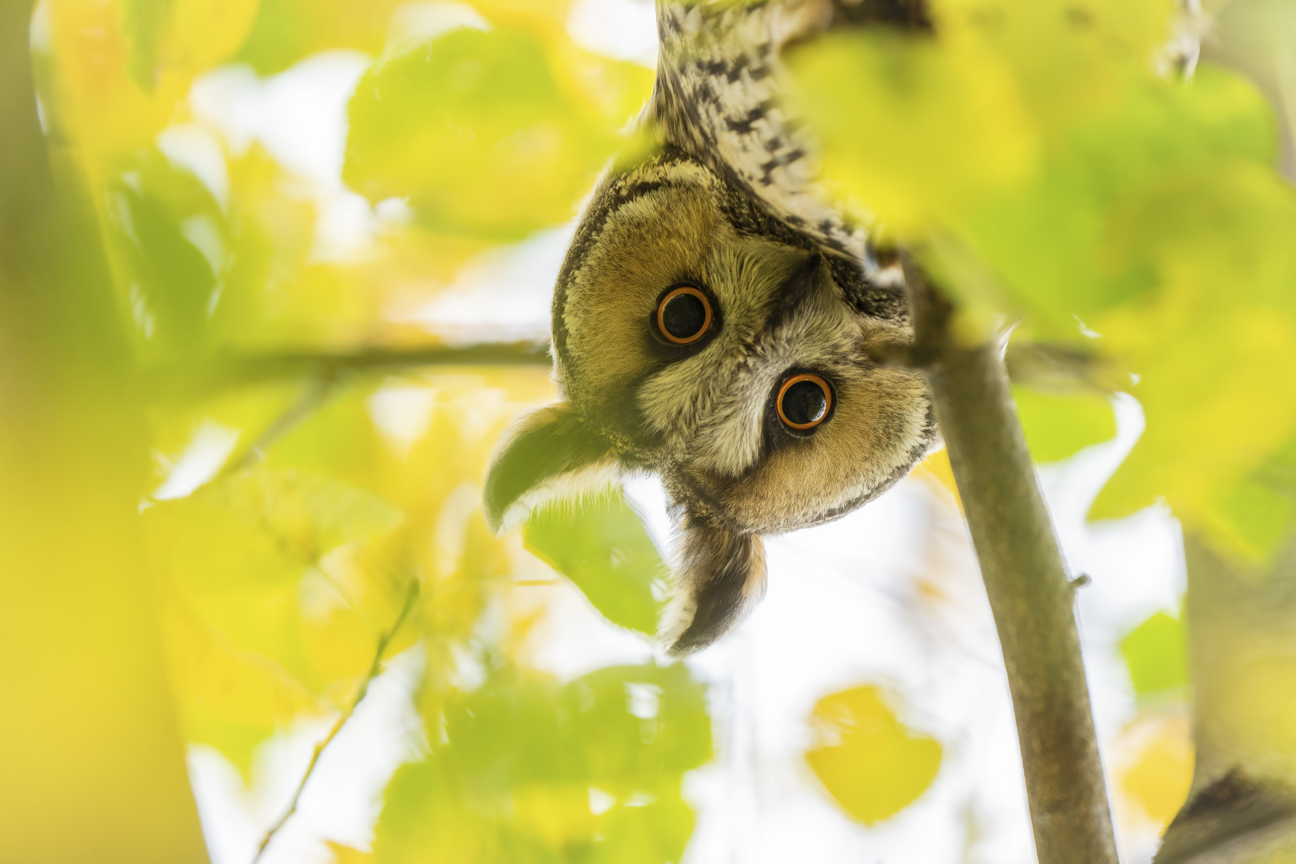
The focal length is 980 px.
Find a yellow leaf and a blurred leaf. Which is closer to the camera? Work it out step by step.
Yellow leaf: at (870, 755), depth ≈ 30.9 cm
Blurred leaf: at (476, 133), depth ≈ 23.2 cm
Compare the depths: 23.2 < 30.9
Closer to the camera: blurred leaf
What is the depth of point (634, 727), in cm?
25.6
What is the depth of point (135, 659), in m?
0.211
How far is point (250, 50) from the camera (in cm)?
22.7
